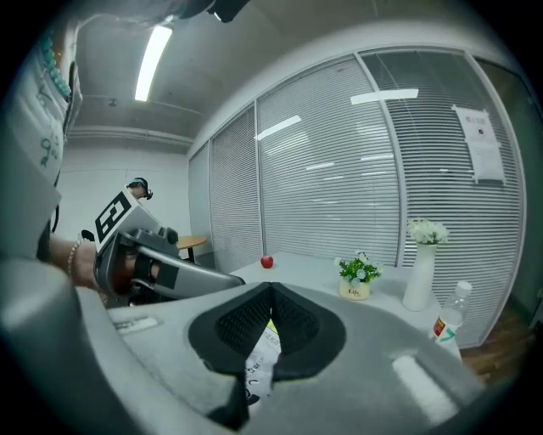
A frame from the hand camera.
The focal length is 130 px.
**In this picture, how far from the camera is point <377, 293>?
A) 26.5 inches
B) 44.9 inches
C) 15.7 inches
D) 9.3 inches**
C)

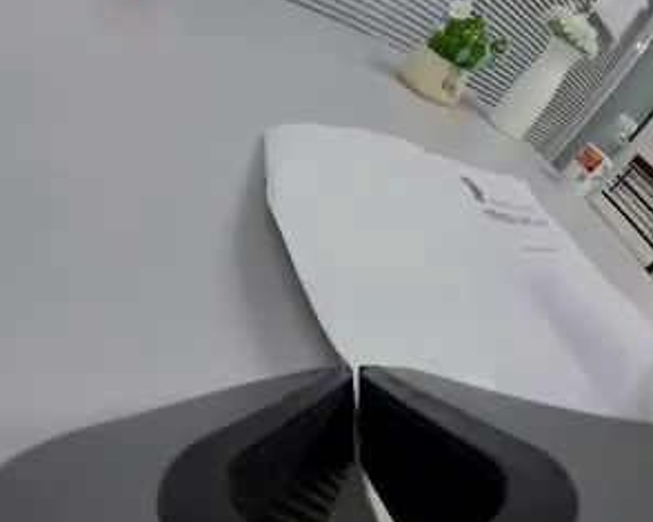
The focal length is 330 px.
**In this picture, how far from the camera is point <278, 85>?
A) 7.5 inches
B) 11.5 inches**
B)

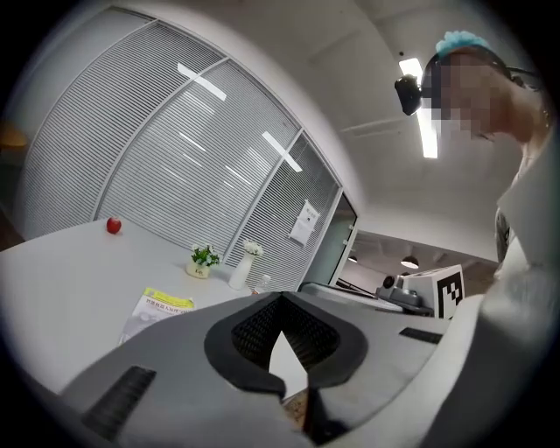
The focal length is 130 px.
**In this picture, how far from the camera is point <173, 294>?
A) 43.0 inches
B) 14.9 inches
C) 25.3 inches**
B)

